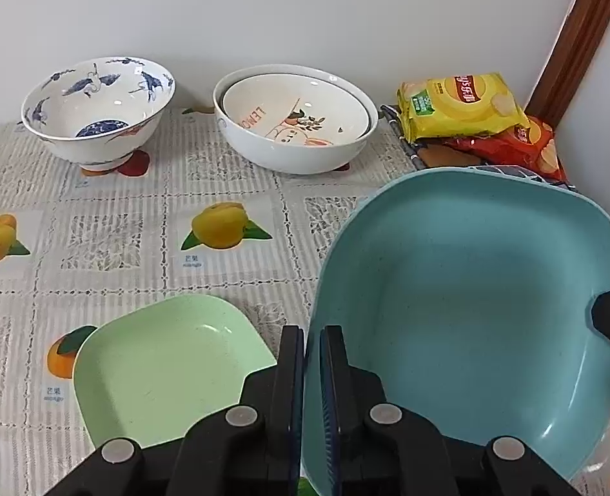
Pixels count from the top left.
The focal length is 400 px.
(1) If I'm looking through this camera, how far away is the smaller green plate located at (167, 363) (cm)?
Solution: roughly 28.0 cm
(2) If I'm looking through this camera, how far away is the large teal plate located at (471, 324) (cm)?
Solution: roughly 15.6 cm
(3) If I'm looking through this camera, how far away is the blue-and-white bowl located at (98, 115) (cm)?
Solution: roughly 43.3 cm
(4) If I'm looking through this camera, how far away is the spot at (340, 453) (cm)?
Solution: roughly 7.2 cm
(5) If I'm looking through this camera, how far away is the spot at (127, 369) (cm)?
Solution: roughly 26.9 cm
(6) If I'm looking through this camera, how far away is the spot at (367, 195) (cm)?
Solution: roughly 44.0 cm
